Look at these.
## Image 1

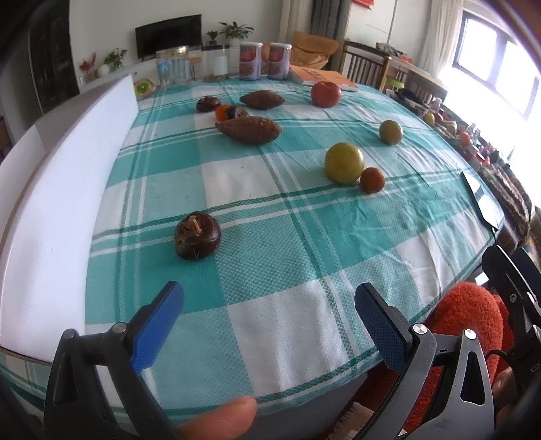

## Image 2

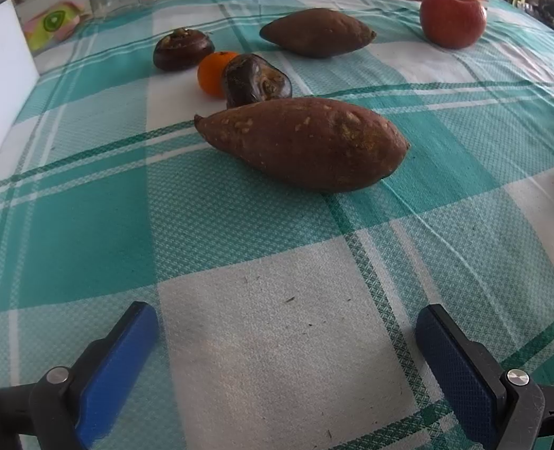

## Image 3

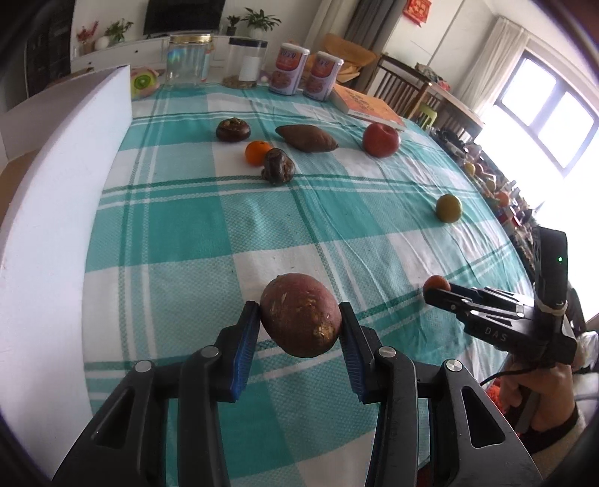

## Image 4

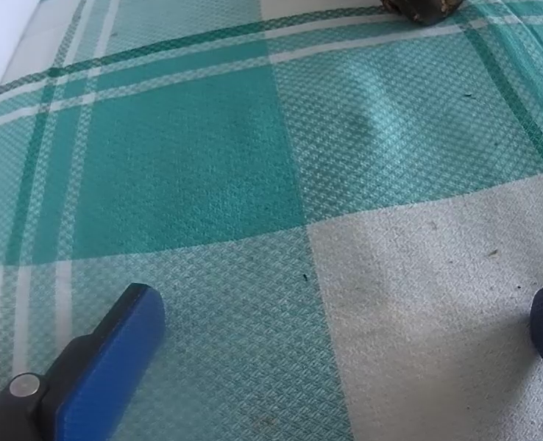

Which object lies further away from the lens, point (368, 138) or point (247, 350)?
Point (368, 138) is more distant.
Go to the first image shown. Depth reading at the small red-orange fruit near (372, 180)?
Estimated at 0.227 m.
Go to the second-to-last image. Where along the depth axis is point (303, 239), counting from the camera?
Point (303, 239) sits about 0.221 m away.
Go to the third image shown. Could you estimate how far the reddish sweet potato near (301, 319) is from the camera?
0.094 m from the camera.
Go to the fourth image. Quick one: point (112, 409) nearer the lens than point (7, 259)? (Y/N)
Y
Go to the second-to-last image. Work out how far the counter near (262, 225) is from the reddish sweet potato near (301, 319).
0.136 m or so.
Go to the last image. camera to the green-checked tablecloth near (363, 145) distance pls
Approximately 0.138 m.
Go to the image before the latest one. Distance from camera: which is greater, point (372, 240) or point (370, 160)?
Point (370, 160) is more distant.
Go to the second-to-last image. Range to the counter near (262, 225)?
About 0.216 m.
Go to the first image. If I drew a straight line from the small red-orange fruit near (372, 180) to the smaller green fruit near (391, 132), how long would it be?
Just about 0.173 m.
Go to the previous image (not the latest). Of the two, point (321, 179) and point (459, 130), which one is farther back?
I think point (459, 130).
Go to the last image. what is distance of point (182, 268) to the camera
Depth: 0.127 m.
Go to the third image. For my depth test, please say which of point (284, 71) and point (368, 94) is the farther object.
Looks like point (368, 94).
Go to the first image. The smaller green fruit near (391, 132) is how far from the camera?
The camera is 0.309 m from the smaller green fruit near (391, 132).
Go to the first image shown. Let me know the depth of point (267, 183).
That's 0.231 m.
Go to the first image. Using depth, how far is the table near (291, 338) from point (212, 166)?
Close to 0.208 m.
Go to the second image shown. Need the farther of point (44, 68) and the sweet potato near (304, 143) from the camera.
Point (44, 68) is farther.
